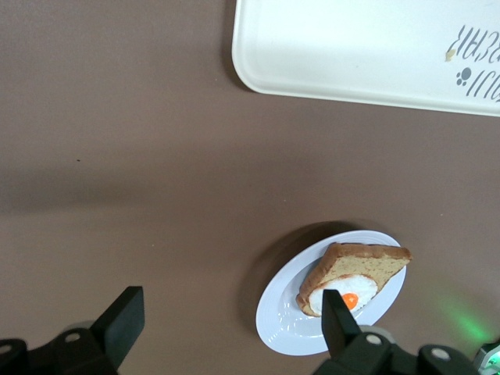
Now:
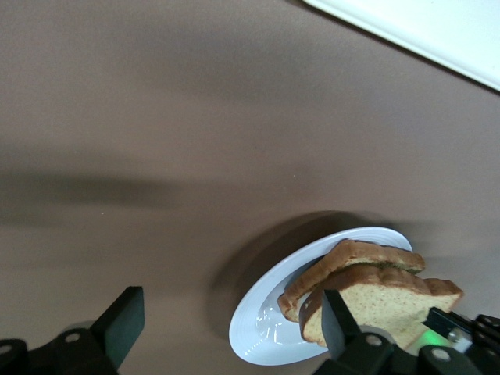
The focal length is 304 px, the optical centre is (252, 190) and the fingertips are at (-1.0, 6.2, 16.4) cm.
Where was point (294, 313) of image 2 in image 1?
[309, 308]
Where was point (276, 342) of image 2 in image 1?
[297, 335]
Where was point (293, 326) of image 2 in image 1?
[311, 320]
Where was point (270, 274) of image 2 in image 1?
[279, 276]
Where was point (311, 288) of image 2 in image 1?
[316, 286]
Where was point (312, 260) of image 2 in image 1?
[314, 262]
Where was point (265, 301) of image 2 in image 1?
[281, 298]
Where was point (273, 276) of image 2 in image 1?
[282, 277]
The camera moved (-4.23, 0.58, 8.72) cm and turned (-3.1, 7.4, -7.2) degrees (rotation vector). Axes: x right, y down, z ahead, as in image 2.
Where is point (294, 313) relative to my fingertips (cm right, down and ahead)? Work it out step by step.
In image 1: (309, 308)
Lens distortion: small
With the camera's turn undone = (309, 308) rotated by (3.1, -7.4, 7.2) degrees = (255, 292)
Disparity in x = 255 - 294 = -39 px
Pixels from centre = 255 - 252 = 3 px
Depth = (focal length × move right - pixels from centre × move ahead) / disparity = (304 × (-4.23) - 3 × 8.72) / (-39) = (-1285.92 - 26.16) / (-39) = -1312.08 / (-39) = 33.6 cm
Right of the camera = (x - centre x) × depth / focal length = (294 - 252) × 33.6 / 304 = 4.6 cm
Down from the camera = (y - centre y) × depth / focal length = (313 - 190) × 33.6 / 304 = 13.6 cm
From the fingertips = (right, down, depth) - fingertips = (4.6, 13.6, 33.6) - (-1.0, 6.2, 16.4) = (5.6, 7.4, 17.2) cm
If I closed now, would that point be between the fingertips? no
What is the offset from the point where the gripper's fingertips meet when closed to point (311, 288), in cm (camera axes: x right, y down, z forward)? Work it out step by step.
In image 1: (316, 286)
Lens distortion: small
With the camera's turn undone = (316, 286) rotated by (3.1, -7.4, 7.2) degrees = (264, 271)
Disparity in x = 264 - 311 = -47 px
Pixels from centre = 264 - 252 = 12 px
Depth = (focal length × move right - pixels from centre × move ahead) / disparity = (304 × (-4.23) - 12 × 8.72) / (-47) = (-1285.92 - 104.64) / (-47) = -1390.56 / (-47) = 29.6 cm
Right of the camera = (x - centre x) × depth / focal length = (311 - 252) × 29.6 / 304 = 5.7 cm
Down from the camera = (y - centre y) × depth / focal length = (288 - 190) × 29.6 / 304 = 9.5 cm
From the fingertips = (right, down, depth) - fingertips = (5.7, 9.5, 29.6) - (-1.0, 6.2, 16.4) = (6.7, 3.3, 13.2) cm
If I closed now, would that point be between the fingertips? no
